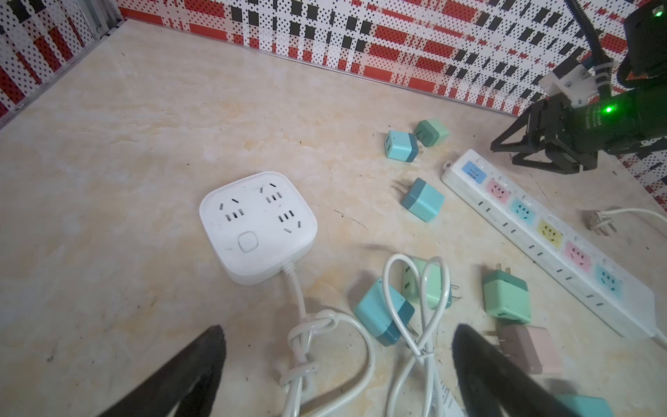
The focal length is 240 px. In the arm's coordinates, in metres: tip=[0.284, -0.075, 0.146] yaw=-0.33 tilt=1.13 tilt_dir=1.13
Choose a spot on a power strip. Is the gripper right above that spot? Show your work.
Power strip: at (603, 285)
Where the gripper would land: (304, 368)
Error right in the image ≈ 0.376 m
Error up in the image ≈ 0.084 m
Image right, in the arm's axes = (cos(yaw), sin(yaw)) = (cos(-0.33), sin(-0.33)) = (0.946, -0.324)
Image up, in the arm's axes = (-sin(yaw), cos(yaw)) = (0.324, 0.946)
Move = error right × image right + error up × image up = 0.376 × (0.946, -0.324) + 0.084 × (0.324, 0.946) = (0.383, -0.042) m
Target = tip + move = (0.284, -0.075) + (0.383, -0.042) = (0.667, -0.117) m
Length of the move = √(0.383² + (-0.042)²) = 0.385 m
Lined up (within 0.02 m)? 0.385 ≥ 0.02, so no
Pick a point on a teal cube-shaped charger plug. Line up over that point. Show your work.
Teal cube-shaped charger plug: at (422, 200)
Where the gripper would land: (304, 368)
Error right in the image ≈ 0.142 m
Error up in the image ≈ 0.174 m
Image right, in the arm's axes = (cos(yaw), sin(yaw)) = (cos(-0.33), sin(-0.33)) = (0.946, -0.324)
Image up, in the arm's axes = (-sin(yaw), cos(yaw)) = (0.324, 0.946)
Move = error right × image right + error up × image up = 0.142 × (0.946, -0.324) + 0.174 × (0.324, 0.946) = (0.191, 0.119) m
Target = tip + move = (0.284, -0.075) + (0.191, 0.119) = (0.475, 0.044) m
Length of the move = √(0.191² + 0.119²) = 0.225 m
Already lined up (within 0.02 m)? 0.225 ≥ 0.02, so no
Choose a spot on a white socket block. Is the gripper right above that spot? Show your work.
White socket block: at (258, 218)
Where the gripper would land: (304, 368)
Error right in the image ≈ -0.054 m
Error up in the image ≈ 0.117 m
Image right, in the arm's axes = (cos(yaw), sin(yaw)) = (cos(-0.33), sin(-0.33)) = (0.946, -0.324)
Image up, in the arm's axes = (-sin(yaw), cos(yaw)) = (0.324, 0.946)
Move = error right × image right + error up × image up = -0.054 × (0.946, -0.324) + 0.117 × (0.324, 0.946) = (-0.013, 0.128) m
Target = tip + move = (0.284, -0.075) + (-0.013, 0.128) = (0.271, 0.053) m
Length of the move = √((-0.013)² + 0.128²) = 0.129 m
Lined up (within 0.02 m)? 0.129 ≥ 0.02, so no
